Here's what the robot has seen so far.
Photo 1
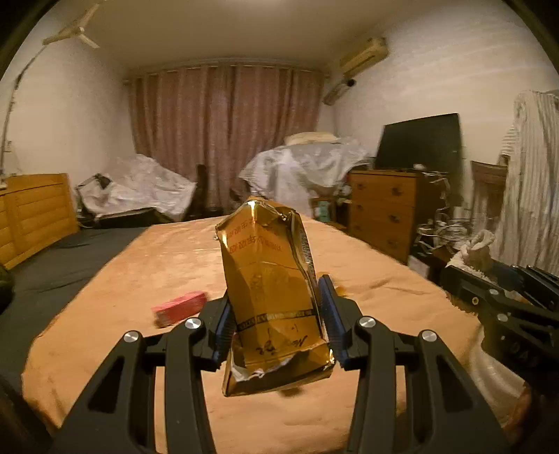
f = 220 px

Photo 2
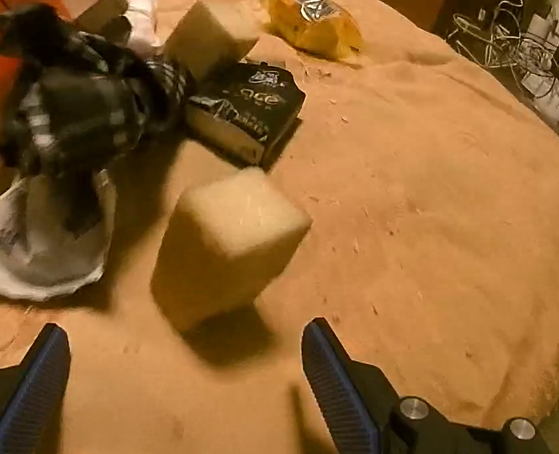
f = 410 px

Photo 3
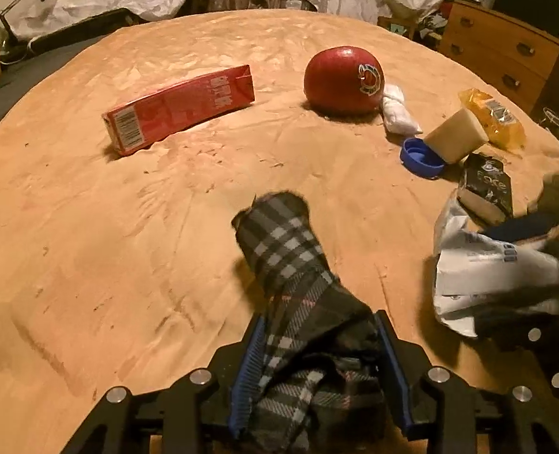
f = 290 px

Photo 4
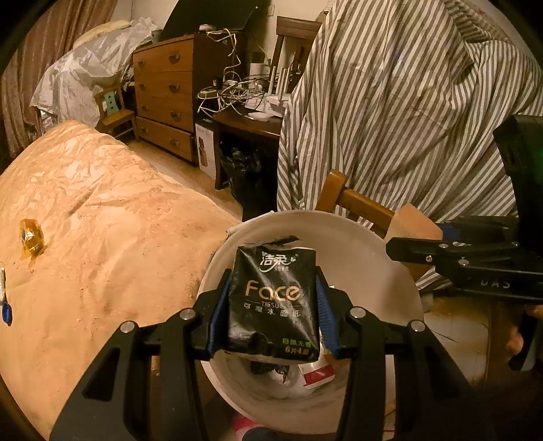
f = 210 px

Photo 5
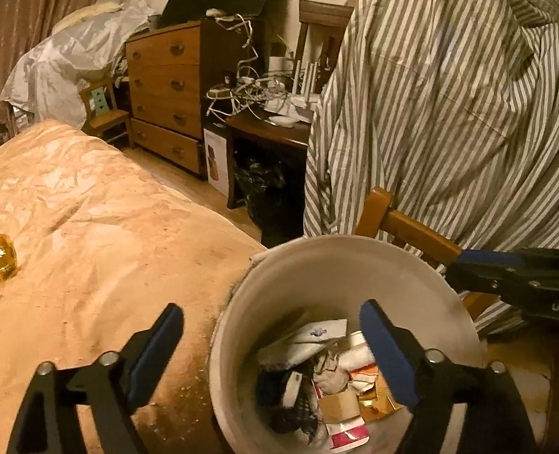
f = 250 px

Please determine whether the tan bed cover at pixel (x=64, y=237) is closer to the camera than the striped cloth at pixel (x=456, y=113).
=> Yes
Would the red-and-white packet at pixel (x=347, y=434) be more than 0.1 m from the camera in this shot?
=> Yes
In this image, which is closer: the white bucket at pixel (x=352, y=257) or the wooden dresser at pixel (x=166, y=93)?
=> The white bucket, I think.
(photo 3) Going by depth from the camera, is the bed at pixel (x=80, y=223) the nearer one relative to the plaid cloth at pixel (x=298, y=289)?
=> No
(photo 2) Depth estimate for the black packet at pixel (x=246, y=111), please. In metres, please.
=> It's 0.187 m away.
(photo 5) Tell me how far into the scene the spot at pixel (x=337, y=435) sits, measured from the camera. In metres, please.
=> About 0.238 m from the camera.
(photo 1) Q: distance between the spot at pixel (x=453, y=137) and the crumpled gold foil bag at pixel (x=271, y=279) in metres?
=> 1.622 m or so.
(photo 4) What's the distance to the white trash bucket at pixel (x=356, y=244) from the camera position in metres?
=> Close to 0.271 m.
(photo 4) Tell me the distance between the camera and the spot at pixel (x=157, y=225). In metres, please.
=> I'd estimate 0.242 m.
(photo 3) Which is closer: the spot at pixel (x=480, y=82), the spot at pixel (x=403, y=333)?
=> It's the spot at pixel (x=403, y=333).
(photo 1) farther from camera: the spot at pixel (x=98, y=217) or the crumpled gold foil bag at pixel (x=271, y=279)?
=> The spot at pixel (x=98, y=217) sits farther back.
